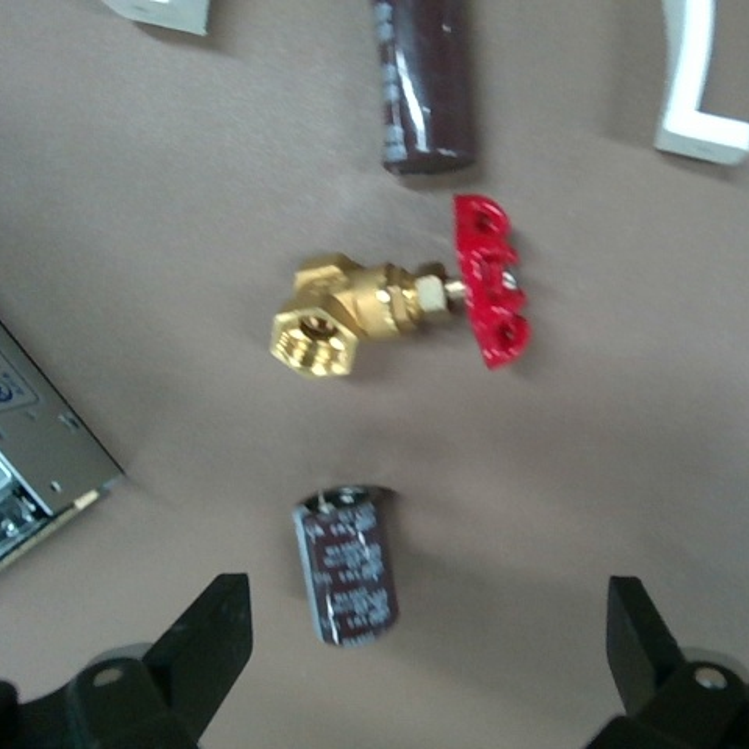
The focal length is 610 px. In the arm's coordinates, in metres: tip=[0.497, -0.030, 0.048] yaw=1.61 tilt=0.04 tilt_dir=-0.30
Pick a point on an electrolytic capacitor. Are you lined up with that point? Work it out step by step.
Electrolytic capacitor: at (347, 564)
Spot straight below the gripper: (441, 530)
Gap right in the picture ≈ -0.029 m
Gap up in the picture ≈ -0.001 m
Picture right, in the arm's axes = (cos(yaw), sin(yaw)) = (cos(1.61), sin(1.61)) = (-0.039, 0.999)
Picture up, in the arm's axes = (-sin(yaw), cos(yaw)) = (-0.999, -0.039)
Move = gap right · picture right + gap up · picture up = -0.029 · (-0.039, 0.999) + (-0.001) · (-0.999, -0.039) = (0.002, -0.029) m
Goal = tip + move = (0.497, -0.030) + (0.002, -0.029) = (0.499, -0.059) m
Distance to move = √(0.002² + (-0.029)²) = 0.029 m
Lined up (within 0.02 m)? 0.029 ≥ 0.02, so no
